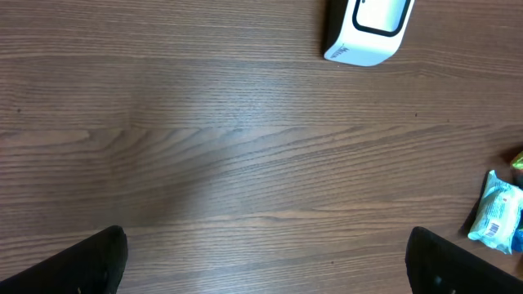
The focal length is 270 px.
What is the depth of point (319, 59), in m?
0.384
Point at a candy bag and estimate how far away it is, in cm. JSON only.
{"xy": [498, 216], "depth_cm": 43.7}
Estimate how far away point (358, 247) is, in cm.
41.8
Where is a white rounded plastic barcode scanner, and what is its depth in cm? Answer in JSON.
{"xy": [368, 21], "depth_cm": 32.5}
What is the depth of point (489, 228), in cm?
43.4
